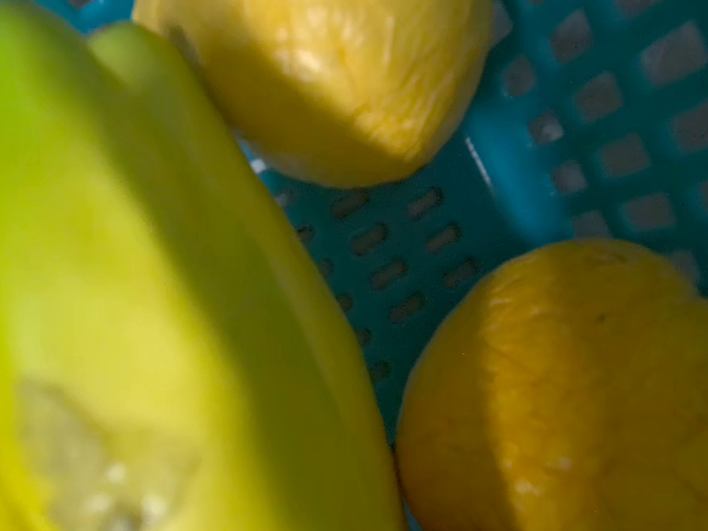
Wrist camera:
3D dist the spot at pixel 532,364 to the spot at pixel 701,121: 4.2 centimeters
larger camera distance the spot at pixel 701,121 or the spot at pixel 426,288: the spot at pixel 426,288
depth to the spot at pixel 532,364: 6.9 centimeters
